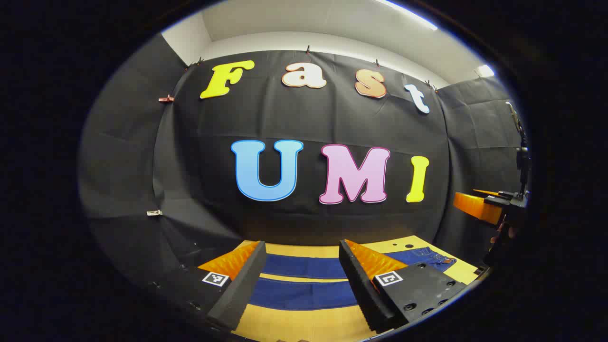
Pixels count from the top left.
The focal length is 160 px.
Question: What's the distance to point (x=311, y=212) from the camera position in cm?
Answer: 71.1

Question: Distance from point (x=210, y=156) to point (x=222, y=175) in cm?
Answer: 11.9

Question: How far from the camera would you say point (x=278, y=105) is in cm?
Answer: 58.9

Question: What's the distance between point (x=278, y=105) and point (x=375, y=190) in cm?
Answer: 62.0

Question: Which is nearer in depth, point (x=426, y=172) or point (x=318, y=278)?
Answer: point (x=318, y=278)

